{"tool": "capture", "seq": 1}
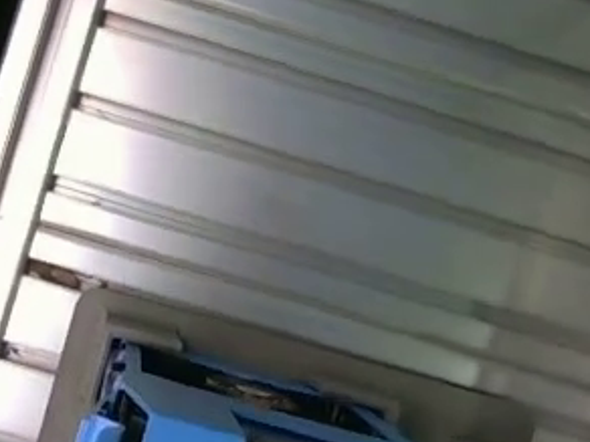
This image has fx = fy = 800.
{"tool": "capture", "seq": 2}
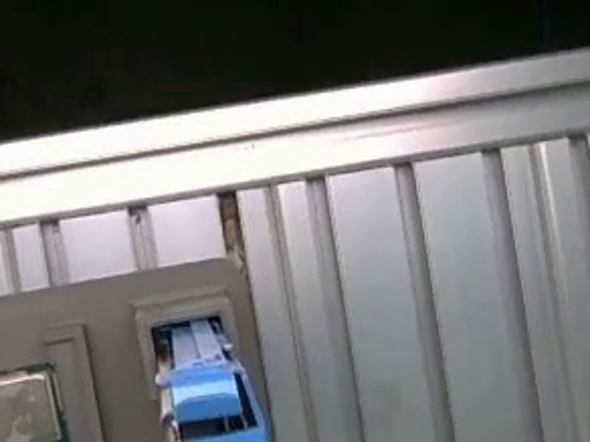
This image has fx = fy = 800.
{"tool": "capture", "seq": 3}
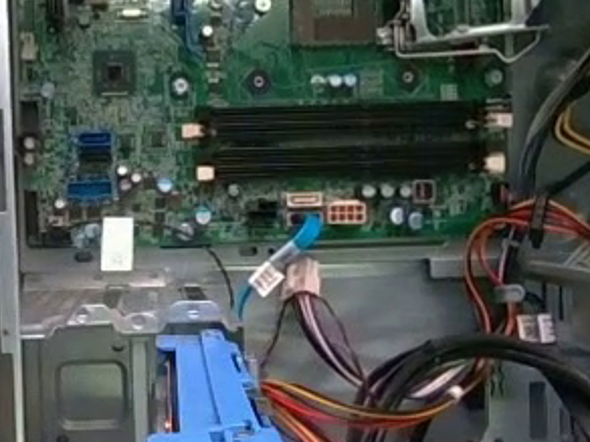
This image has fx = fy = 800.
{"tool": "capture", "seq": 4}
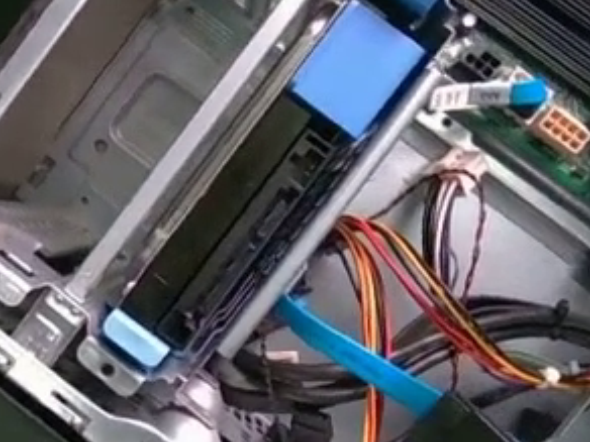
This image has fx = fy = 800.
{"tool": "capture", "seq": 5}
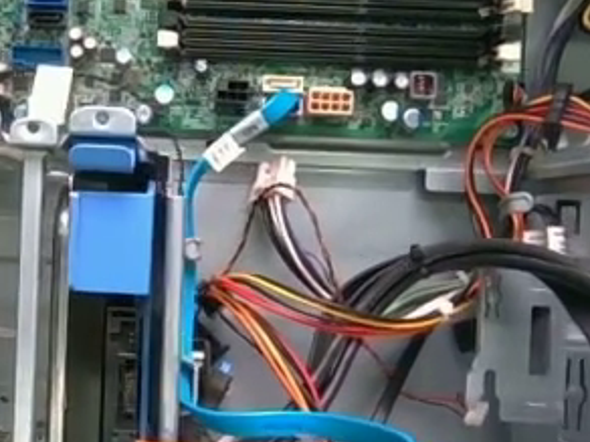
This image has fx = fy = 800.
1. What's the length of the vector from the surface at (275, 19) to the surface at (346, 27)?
That's roughly 0.030 m.
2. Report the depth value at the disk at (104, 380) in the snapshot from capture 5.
0.205 m.
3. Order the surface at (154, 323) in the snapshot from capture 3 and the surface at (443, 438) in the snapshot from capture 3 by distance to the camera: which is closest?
The surface at (154, 323) in the snapshot from capture 3 is closer.
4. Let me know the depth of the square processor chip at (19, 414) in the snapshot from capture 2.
It's roughly 0.323 m from the lens.
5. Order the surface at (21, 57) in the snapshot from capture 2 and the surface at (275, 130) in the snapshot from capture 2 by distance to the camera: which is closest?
It's the surface at (275, 130) in the snapshot from capture 2.
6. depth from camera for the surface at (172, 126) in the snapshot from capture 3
0.392 m or so.
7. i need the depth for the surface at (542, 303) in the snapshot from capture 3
About 0.391 m from the camera.
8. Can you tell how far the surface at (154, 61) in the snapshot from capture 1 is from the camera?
The surface at (154, 61) in the snapshot from capture 1 sits about 0.366 m away.
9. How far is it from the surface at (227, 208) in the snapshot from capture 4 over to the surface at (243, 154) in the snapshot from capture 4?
About 0.014 m, straight-line.
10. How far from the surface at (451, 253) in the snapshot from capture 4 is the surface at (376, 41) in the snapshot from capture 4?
About 0.142 m apart.
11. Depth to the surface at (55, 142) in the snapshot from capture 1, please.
Estimated at 0.356 m.
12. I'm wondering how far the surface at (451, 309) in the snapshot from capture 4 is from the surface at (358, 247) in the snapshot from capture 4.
About 0.041 m apart.
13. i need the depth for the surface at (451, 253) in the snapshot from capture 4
Roughly 0.316 m.
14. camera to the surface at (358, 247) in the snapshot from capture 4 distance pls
The camera is 0.302 m from the surface at (358, 247) in the snapshot from capture 4.
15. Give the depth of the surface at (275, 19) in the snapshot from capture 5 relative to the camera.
The camera is 0.344 m from the surface at (275, 19) in the snapshot from capture 5.
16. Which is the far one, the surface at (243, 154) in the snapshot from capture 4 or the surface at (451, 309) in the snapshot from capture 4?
The surface at (451, 309) in the snapshot from capture 4 is further away.
